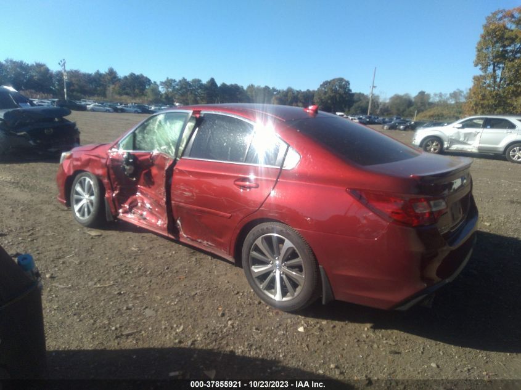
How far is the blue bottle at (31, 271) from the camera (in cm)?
201.0
